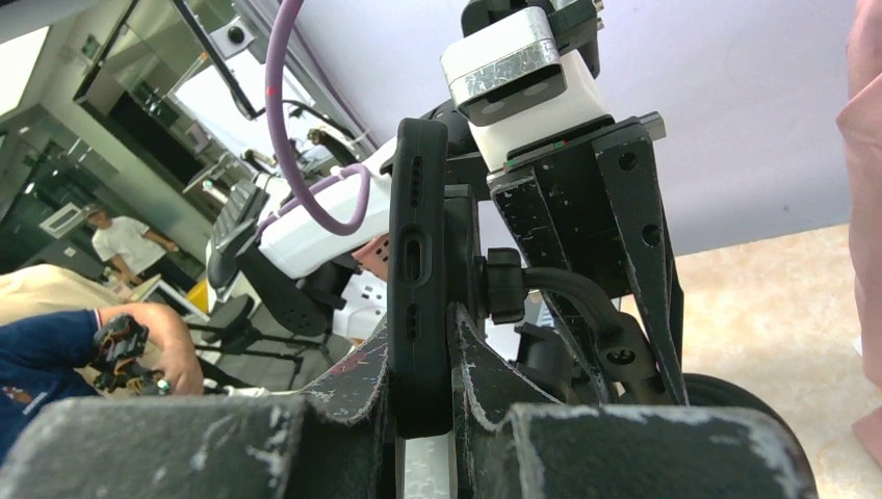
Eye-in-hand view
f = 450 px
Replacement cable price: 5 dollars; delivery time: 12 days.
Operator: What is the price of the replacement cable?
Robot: The replacement cable costs 5 dollars.
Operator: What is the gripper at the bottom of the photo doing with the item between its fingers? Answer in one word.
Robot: Gripping
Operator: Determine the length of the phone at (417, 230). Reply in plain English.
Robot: My estimate is 75 mm.
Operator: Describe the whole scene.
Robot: A worn black gripper holds a slim dark device upright, with its port and small holes facing the camera. Behind it are black and white robot parts with a purple cable, next to a pale wall and a beige surface. On the left, the tilted view shows an indoor room with a person in a white shirt and someone's arm in a dark blue sleeve.
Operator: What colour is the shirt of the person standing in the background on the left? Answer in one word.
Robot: White
